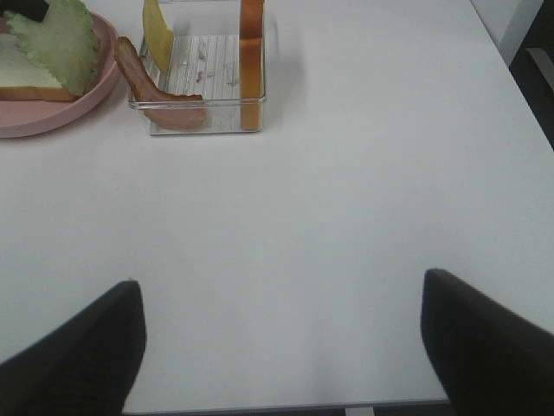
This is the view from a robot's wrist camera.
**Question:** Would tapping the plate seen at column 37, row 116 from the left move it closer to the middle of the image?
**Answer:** yes

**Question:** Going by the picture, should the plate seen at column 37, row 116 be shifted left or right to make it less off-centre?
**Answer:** right

